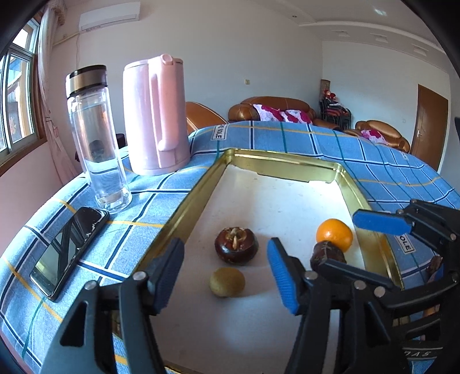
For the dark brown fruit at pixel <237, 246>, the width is 3.9 cm.
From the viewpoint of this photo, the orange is 14.2 cm away.
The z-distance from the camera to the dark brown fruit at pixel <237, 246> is 14.6 cm.
